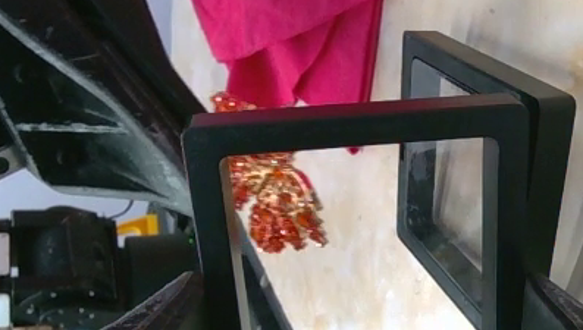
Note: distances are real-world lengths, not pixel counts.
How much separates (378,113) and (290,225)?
52 millimetres

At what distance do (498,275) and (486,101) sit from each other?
3.8cm

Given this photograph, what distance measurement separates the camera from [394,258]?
0.240m

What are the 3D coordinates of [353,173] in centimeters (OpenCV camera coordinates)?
(2.7, 0.4, 27.3)

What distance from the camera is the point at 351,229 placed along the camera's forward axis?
0.910 ft

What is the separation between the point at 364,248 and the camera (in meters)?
0.265

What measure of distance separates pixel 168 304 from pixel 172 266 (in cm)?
40.6

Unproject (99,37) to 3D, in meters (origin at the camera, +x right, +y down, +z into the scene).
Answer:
(-0.055, -0.037, 0.199)

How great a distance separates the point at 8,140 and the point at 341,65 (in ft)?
0.421

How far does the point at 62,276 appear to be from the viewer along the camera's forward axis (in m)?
0.473

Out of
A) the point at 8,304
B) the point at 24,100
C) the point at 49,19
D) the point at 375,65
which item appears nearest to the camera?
the point at 49,19

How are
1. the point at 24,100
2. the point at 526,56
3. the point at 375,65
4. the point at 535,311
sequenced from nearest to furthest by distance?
1. the point at 535,311
2. the point at 526,56
3. the point at 24,100
4. the point at 375,65

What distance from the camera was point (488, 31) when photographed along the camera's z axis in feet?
0.588

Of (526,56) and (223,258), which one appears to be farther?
(526,56)

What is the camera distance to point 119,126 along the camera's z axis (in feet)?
0.643

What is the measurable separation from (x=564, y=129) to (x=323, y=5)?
0.154m

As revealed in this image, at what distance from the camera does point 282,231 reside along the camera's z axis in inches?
6.61

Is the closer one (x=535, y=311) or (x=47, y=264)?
(x=535, y=311)

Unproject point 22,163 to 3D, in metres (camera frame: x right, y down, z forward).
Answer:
(-0.091, 0.000, 0.234)

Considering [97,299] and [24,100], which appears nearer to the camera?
[24,100]

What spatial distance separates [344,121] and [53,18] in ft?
0.350

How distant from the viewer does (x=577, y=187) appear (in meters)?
0.147

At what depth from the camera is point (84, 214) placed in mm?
513
